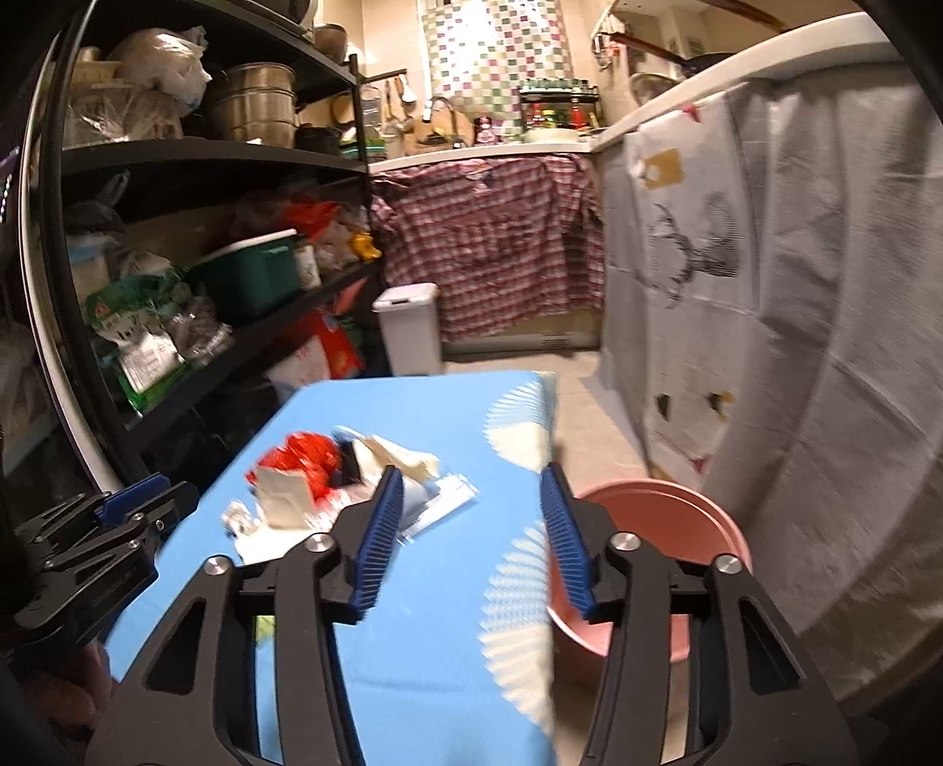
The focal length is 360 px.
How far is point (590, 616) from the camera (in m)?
0.066
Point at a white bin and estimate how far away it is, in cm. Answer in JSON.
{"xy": [407, 309], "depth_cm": 114.2}
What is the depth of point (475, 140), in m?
1.476
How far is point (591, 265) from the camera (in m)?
1.192
